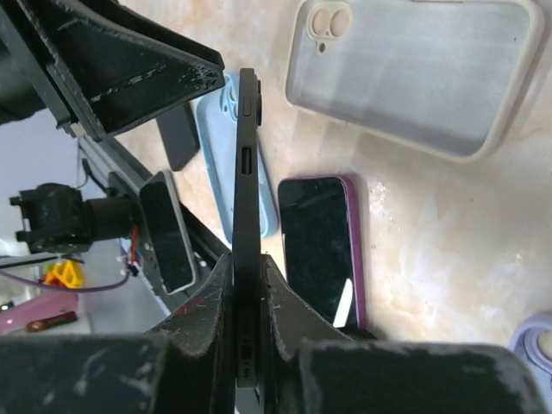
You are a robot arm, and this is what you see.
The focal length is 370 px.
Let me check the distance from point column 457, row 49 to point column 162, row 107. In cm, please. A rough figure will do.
Estimated: 17 centimeters.
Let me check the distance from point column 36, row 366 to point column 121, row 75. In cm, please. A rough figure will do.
Estimated: 21 centimeters.
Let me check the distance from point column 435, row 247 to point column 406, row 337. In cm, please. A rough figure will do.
Estimated: 6 centimeters.
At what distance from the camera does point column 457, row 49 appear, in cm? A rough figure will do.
Roughly 20 centimeters.
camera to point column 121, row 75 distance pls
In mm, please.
It's about 210 millimeters away.
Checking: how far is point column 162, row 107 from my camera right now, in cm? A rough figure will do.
Estimated at 23 centimeters.
